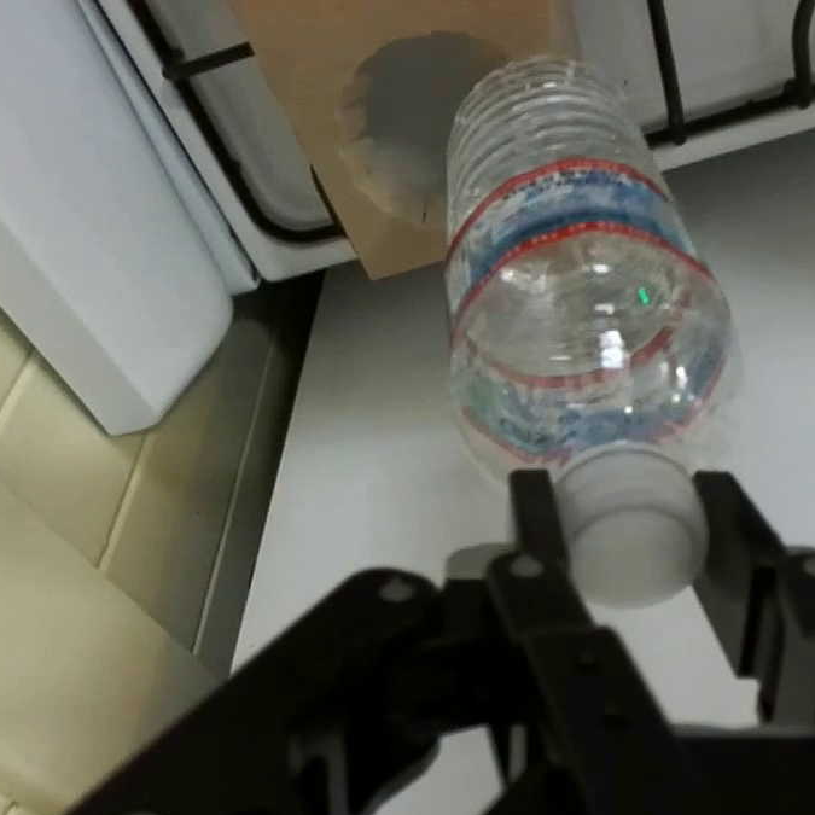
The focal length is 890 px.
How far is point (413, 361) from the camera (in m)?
0.514
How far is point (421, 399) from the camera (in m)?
0.496
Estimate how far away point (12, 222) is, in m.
0.372
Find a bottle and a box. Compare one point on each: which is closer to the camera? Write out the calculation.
Bottle: at (592, 330), depth ≈ 18.9 cm
Box: at (372, 62), depth ≈ 32.6 cm
Comparison: 18.9 < 32.6
Closer to the camera: bottle
